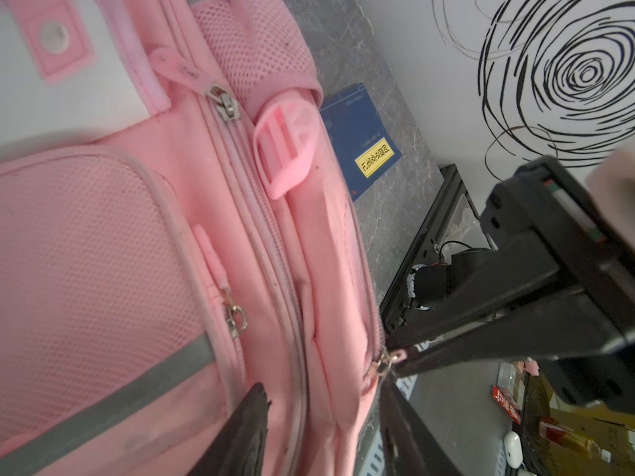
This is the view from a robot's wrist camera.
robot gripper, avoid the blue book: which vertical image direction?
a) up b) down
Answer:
b
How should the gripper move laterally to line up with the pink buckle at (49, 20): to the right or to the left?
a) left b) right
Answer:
a
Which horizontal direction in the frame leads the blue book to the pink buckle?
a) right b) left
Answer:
b
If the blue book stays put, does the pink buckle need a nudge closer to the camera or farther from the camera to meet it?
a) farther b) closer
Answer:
a
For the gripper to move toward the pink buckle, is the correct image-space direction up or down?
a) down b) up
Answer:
b
